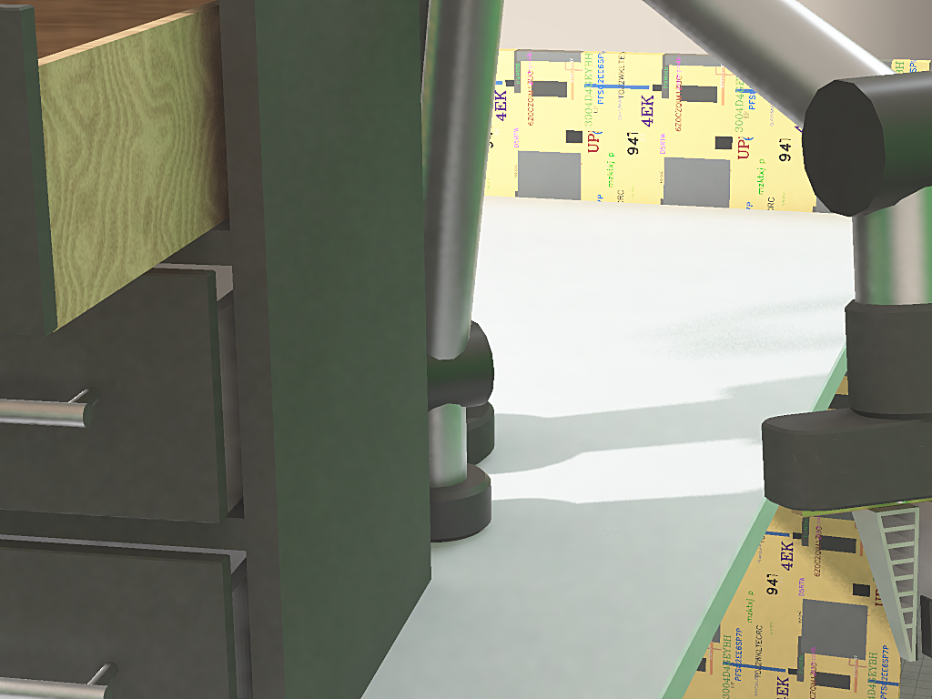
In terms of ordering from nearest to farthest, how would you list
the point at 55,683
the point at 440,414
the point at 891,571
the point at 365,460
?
1. the point at 891,571
2. the point at 55,683
3. the point at 365,460
4. the point at 440,414

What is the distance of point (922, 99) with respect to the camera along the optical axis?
33.65 inches

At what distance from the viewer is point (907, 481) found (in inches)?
34.28

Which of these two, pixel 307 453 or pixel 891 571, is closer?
pixel 891 571

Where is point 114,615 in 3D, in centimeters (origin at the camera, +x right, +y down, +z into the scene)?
(-17.2, 13.0, 96.9)

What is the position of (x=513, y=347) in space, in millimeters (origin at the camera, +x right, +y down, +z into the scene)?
(43, -2, 1807)

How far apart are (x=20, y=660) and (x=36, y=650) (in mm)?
11

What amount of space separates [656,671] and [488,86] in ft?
1.228

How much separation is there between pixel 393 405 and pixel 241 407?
23.7 cm

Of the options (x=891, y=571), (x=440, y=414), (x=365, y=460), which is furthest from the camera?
(x=440, y=414)

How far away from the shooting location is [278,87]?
0.922 m

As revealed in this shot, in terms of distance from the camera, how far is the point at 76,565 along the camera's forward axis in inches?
38.04

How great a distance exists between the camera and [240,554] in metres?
1.279

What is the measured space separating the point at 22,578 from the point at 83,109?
0.981ft

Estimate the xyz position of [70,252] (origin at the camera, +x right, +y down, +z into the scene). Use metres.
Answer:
(-0.152, -0.037, 0.762)

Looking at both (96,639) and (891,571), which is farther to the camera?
(96,639)

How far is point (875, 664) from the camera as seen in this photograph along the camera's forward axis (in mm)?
2469

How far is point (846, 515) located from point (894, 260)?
160.5 centimetres

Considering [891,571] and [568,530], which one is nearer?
[891,571]

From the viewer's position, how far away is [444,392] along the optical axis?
1.327m

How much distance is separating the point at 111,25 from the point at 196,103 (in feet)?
0.537

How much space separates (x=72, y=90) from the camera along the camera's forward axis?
0.757 m

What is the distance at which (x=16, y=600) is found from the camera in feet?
3.211
